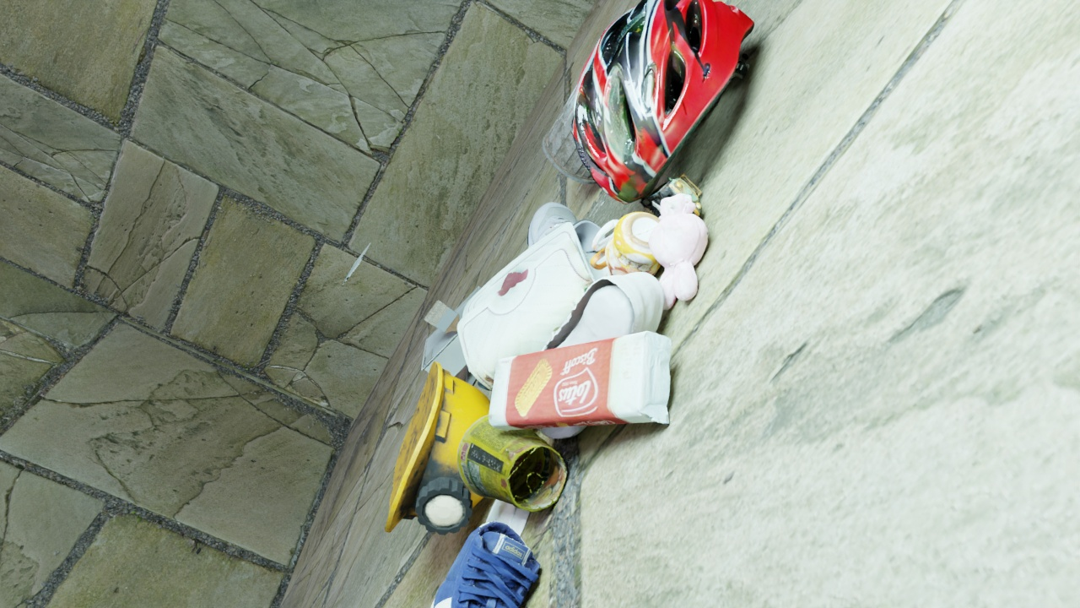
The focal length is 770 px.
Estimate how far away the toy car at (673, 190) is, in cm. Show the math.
Edge pixels: (641, 200), (700, 202)
Real span across the view ~ 6.4 cm
Span in the image = sqrt((700 - 641)**2 + (202 - 200)**2) = 59 px
Depth = focal length * real span / span in the image = 770 * 6.4 / 59 = 83.5 cm
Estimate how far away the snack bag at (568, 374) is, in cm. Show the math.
Edge pixels: (492, 384), (670, 378)
Real span across the view ~ 16.9 cm
Span in the image = sqrt((670 - 492)**2 + (384 - 378)**2) = 178 px
Depth = focal length * real span / span in the image = 770 * 16.9 / 178 = 73.1 cm
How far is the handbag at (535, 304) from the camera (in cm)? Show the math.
Edge pixels: (464, 358), (586, 255)
Real span across the view ~ 19.8 cm
Span in the image = sqrt((586 - 464)**2 + (358 - 255)**2) = 160 px
Depth = focal length * real span / span in the image = 770 * 19.8 / 160 = 95.3 cm
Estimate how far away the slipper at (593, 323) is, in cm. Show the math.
Edge pixels: (655, 278), (540, 431)
Real span across the view ~ 19.9 cm
Span in the image = sqrt((655 - 540)**2 + (431 - 278)**2) = 191 px
Depth = focal length * real span / span in the image = 770 * 19.9 / 191 = 80.2 cm
